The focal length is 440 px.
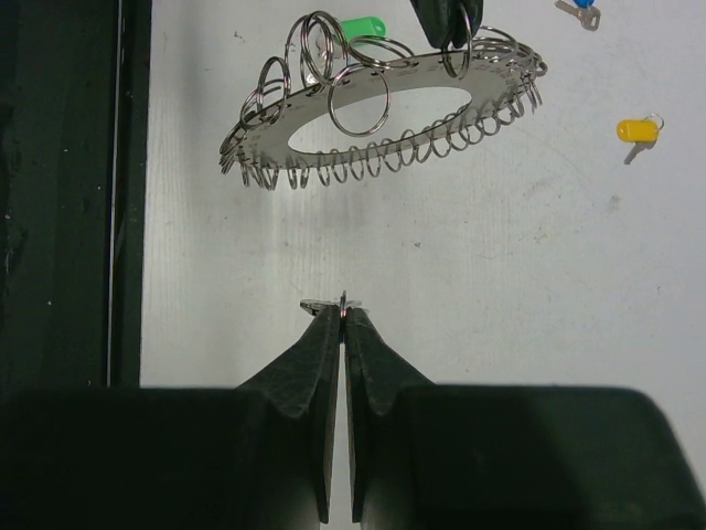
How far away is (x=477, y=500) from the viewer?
28 mm

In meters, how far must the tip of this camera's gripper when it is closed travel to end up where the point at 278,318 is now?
0.208

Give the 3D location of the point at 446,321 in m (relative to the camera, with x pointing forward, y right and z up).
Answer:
(0.384, 0.084, -0.052)

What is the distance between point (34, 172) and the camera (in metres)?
0.310

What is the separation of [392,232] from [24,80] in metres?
0.299

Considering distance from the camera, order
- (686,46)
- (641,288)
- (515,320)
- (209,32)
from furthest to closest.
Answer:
(686,46)
(641,288)
(515,320)
(209,32)

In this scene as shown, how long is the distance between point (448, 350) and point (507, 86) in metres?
0.257

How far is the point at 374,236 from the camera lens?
1.222 feet

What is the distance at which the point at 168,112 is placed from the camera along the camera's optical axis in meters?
0.339

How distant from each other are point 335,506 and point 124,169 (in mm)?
314

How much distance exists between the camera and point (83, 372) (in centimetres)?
31.2

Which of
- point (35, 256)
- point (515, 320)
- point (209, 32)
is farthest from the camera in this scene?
point (515, 320)

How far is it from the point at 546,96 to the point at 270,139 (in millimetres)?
349

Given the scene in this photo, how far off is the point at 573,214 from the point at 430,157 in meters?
0.158

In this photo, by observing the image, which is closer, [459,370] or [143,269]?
[143,269]

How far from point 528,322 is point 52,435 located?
0.421 m

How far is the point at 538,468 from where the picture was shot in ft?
0.098

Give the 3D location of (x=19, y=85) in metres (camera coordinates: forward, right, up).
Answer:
(0.310, -0.239, 0.128)

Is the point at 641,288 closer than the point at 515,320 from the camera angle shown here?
No

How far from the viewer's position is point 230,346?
33.8cm

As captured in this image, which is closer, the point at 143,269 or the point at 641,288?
the point at 143,269

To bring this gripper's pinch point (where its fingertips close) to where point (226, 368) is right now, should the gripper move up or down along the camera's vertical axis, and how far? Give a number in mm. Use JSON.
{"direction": "down", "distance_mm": 62}

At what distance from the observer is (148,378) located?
12.69 inches

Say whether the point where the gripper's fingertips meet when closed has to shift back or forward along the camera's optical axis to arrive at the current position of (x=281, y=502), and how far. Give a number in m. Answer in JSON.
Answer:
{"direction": "back", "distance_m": 0.094}

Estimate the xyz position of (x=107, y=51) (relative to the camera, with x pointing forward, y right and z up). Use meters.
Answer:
(0.331, -0.187, 0.163)

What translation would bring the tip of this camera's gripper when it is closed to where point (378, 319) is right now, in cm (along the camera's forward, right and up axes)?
(21.9, 2.7, -2.9)

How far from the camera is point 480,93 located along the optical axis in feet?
0.579
